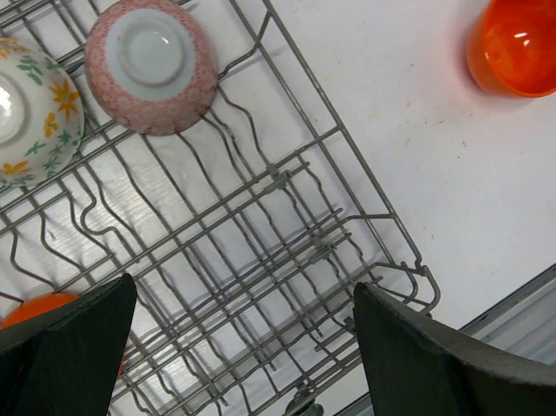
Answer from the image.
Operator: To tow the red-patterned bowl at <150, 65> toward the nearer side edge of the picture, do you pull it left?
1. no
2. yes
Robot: 2
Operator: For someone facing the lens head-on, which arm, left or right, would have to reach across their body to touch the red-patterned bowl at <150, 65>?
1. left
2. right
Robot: 1
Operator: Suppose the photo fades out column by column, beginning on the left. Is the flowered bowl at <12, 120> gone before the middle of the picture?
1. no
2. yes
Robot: 2
